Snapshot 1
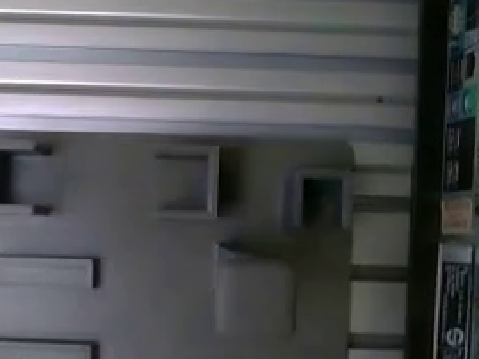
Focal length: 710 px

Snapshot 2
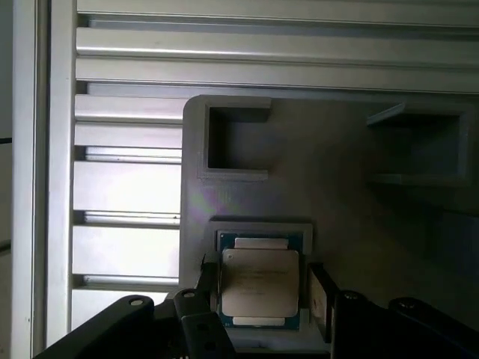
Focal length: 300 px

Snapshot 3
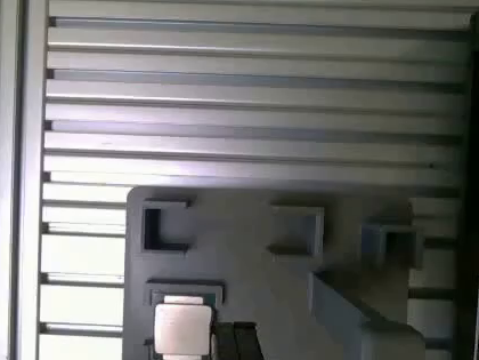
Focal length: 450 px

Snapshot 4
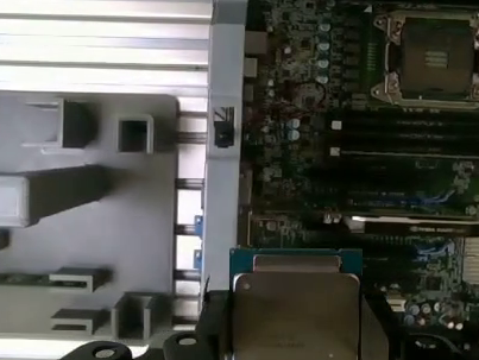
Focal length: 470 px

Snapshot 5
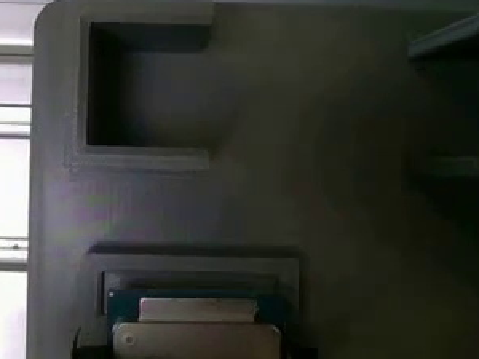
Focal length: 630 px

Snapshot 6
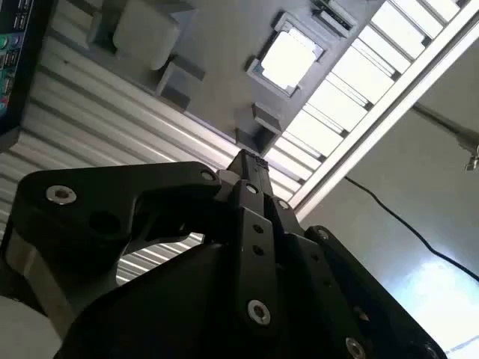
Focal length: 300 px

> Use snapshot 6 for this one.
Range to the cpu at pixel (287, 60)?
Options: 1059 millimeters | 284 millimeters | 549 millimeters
284 millimeters
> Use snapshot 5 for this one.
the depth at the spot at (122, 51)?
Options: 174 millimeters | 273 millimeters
174 millimeters
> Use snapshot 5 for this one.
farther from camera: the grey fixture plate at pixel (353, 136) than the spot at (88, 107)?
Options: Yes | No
Yes
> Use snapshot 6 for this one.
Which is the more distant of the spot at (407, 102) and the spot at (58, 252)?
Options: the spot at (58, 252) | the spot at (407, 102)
the spot at (407, 102)
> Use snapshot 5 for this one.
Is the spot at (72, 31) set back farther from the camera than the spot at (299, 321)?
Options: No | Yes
No
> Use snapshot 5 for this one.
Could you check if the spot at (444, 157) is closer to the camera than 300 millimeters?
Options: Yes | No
Yes
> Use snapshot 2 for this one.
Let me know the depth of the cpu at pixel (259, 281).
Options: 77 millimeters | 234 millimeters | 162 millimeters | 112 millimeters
162 millimeters
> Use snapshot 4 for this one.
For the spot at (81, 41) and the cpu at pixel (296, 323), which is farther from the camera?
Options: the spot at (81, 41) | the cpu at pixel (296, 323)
the spot at (81, 41)
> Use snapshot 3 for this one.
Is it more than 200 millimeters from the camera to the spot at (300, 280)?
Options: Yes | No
Yes
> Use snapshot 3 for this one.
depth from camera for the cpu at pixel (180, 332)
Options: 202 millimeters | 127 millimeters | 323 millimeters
323 millimeters
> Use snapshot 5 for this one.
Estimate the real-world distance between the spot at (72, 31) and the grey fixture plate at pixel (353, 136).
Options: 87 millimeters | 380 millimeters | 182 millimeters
87 millimeters
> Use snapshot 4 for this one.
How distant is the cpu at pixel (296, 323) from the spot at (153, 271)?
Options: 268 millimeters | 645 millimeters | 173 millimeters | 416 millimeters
268 millimeters
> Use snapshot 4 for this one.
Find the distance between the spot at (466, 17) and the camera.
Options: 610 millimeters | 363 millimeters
363 millimeters
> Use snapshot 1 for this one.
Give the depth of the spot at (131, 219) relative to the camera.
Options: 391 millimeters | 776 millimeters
391 millimeters
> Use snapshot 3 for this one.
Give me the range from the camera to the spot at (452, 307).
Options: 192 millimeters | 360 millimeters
360 millimeters
